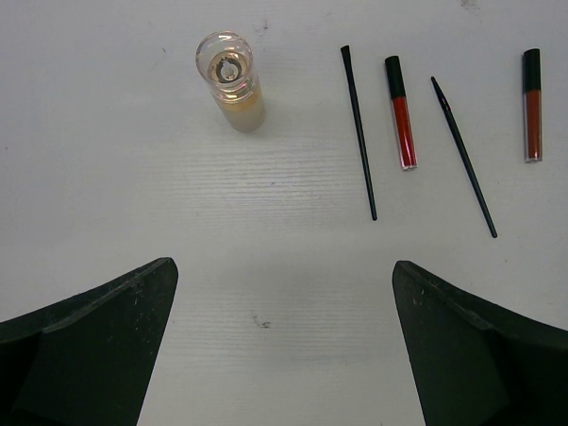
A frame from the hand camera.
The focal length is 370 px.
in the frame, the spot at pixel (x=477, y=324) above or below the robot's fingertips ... below
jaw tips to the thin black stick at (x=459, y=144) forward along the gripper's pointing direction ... 19.2 centimetres
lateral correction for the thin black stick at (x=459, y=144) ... right
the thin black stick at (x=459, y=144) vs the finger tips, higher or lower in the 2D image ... higher
